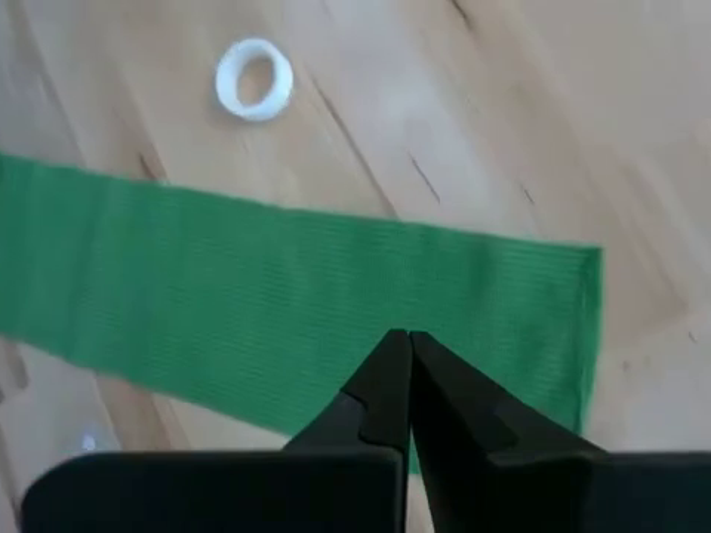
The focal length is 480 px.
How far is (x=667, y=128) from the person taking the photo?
16.9 cm

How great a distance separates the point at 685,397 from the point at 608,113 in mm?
106

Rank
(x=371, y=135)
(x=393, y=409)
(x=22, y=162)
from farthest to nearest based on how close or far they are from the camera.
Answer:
(x=22, y=162) > (x=371, y=135) > (x=393, y=409)

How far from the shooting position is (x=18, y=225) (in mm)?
274

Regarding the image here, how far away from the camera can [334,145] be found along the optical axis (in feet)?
0.696

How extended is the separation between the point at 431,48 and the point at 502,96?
3.7cm

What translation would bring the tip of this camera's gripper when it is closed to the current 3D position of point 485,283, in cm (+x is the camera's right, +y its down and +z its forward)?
(3.8, -1.2, 7.8)

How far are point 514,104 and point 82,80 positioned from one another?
0.229 metres

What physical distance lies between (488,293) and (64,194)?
0.231m

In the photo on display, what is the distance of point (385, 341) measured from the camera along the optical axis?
0.326 feet

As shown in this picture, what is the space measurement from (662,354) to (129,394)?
0.785 feet

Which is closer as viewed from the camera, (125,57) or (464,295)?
(464,295)

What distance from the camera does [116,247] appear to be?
25.0cm

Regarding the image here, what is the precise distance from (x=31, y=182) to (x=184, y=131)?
106 millimetres

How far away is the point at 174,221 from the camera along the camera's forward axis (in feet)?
0.780

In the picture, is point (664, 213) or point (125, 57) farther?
point (125, 57)

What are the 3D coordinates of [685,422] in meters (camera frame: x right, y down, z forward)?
(0.115, 0.055, 0.163)

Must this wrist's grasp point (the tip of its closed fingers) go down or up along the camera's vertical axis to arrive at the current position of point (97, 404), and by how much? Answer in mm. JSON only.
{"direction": "down", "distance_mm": 53}

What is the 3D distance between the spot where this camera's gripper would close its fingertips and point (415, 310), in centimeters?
8.7

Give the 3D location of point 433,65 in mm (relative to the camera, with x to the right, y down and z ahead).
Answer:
(33, -84, 199)

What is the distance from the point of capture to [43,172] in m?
0.270

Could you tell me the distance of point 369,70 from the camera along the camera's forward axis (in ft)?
0.684

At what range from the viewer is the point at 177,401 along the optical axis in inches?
9.20

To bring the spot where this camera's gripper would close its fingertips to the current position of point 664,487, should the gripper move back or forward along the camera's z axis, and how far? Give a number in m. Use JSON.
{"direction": "back", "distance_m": 0.074}

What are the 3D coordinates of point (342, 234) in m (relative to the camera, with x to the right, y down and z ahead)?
(-0.005, -0.014, 0.207)

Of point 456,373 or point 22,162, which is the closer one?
point 456,373

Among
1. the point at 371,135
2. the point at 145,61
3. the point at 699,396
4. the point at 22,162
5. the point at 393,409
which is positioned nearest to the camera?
the point at 393,409
